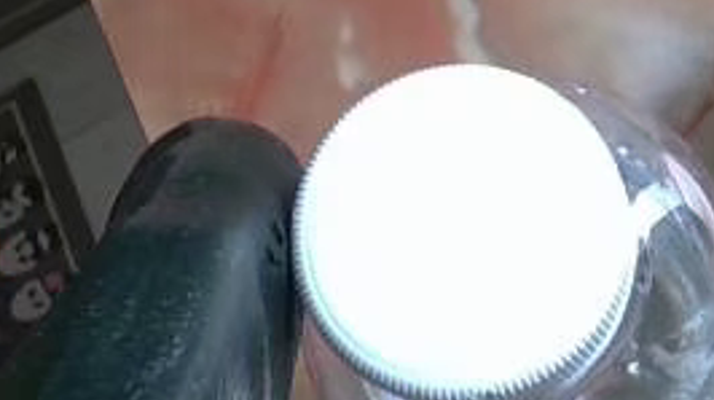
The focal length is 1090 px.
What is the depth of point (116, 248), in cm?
7.9
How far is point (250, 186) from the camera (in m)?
0.090
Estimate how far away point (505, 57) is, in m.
0.238
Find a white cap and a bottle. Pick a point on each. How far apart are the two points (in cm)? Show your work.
White cap: at (463, 221), depth ≈ 8.7 cm
Bottle: at (516, 253), depth ≈ 8.6 cm
Gap across the image ≈ 0.5 cm
Depth gap = 8.7 - 8.6 = 0.1 cm
Distance = √(gap across the image² + depth gap²) = √(0.5² + 0.1²) = 0.5 cm
